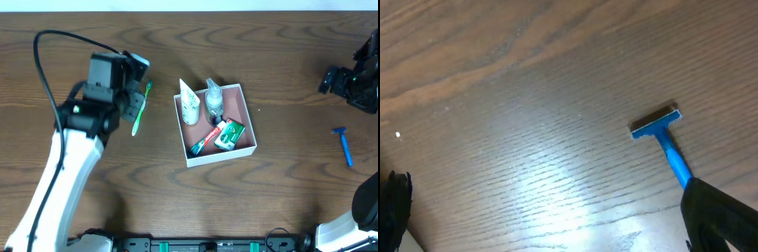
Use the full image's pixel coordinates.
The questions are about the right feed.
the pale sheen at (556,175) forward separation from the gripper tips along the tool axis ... 13.1cm
